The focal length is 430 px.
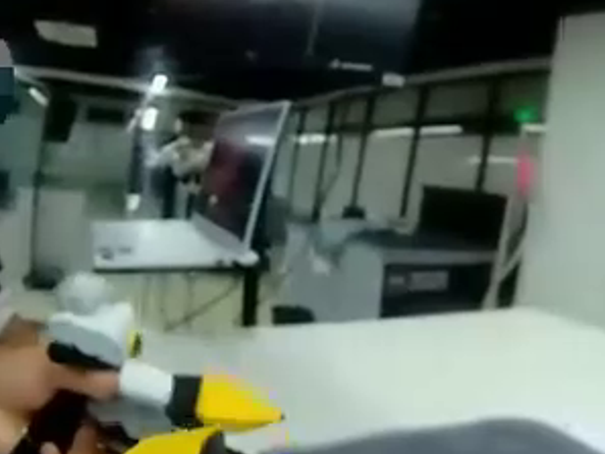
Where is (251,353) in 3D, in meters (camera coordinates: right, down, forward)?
(-0.085, 0.186, 0.641)

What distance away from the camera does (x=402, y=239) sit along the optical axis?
269.6 centimetres

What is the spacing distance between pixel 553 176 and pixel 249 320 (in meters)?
2.582

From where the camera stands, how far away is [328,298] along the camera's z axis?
2626 mm

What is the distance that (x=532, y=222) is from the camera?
274.6cm

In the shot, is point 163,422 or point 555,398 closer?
point 163,422

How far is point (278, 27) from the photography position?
0.696 m

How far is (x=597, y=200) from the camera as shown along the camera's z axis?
2.338 meters

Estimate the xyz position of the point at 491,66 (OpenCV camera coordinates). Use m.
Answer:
(1.652, -1.529, 3.539)

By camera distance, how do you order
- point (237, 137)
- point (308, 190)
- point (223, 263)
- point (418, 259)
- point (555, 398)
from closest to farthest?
point (555, 398), point (223, 263), point (237, 137), point (418, 259), point (308, 190)

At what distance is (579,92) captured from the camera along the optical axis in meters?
2.463

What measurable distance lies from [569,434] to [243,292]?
2.206 feet

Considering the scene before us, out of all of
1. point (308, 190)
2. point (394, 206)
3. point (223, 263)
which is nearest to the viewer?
point (223, 263)

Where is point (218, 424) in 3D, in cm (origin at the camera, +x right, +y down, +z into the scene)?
(-4.6, 9.1, 19.2)

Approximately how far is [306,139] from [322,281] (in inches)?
162.56

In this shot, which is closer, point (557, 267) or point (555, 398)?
point (555, 398)

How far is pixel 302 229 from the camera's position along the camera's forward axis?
287.8 cm

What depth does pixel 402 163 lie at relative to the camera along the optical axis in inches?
187.53

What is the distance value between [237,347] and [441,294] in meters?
2.156

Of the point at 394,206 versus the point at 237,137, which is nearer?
the point at 237,137

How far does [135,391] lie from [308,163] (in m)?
6.196

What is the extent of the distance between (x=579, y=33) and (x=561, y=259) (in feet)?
5.597

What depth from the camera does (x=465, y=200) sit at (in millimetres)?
3596
